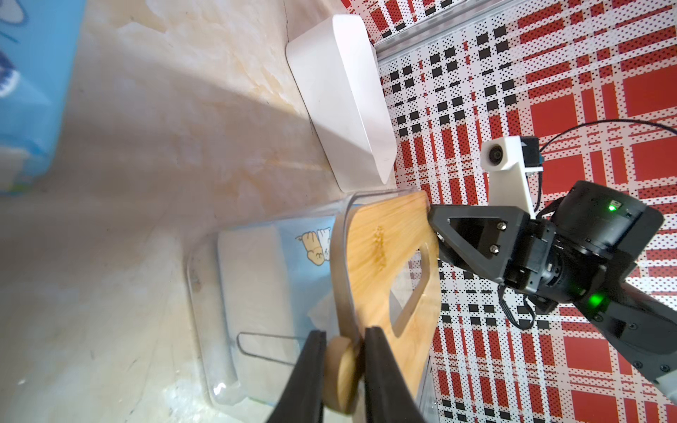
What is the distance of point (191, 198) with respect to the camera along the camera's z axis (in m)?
0.148

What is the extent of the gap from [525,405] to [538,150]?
0.634m

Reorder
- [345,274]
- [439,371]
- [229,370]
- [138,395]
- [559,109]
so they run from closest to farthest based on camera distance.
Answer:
[345,274]
[138,395]
[229,370]
[559,109]
[439,371]

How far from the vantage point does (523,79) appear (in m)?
0.517

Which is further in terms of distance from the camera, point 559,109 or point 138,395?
point 559,109

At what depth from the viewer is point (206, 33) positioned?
0.172 m

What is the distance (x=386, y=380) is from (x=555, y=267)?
0.260 metres

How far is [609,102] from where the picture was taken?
0.461 meters

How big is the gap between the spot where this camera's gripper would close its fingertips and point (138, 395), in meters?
0.105

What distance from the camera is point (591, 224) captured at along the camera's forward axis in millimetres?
228

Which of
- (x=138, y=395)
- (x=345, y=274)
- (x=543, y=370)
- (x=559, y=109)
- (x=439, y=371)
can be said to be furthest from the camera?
(x=439, y=371)

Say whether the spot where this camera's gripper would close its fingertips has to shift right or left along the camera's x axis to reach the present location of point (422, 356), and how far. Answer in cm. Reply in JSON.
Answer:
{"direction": "right", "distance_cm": 5.5}

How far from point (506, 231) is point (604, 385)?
0.601 metres

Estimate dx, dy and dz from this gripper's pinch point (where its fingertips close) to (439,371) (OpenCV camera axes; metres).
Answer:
(0.265, 0.364, 0.553)

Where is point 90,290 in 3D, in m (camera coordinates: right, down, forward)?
(-0.111, 0.034, 0.104)

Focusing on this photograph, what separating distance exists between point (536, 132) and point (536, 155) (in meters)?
0.367

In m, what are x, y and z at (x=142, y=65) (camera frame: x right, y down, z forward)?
(-0.113, -0.075, 0.133)

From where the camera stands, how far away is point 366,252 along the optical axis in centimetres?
10.3

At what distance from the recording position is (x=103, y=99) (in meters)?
0.117

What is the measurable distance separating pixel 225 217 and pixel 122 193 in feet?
0.188

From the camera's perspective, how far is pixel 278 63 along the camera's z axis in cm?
24.1

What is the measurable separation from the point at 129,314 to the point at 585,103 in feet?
2.414

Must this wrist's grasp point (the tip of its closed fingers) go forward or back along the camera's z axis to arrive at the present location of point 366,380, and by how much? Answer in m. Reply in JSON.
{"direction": "back", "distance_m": 0.020}

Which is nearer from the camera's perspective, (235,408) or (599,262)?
(235,408)

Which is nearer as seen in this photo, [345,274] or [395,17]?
[345,274]

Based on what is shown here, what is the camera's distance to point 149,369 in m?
0.119

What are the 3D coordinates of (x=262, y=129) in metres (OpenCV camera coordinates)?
(-0.071, -0.066, 0.211)
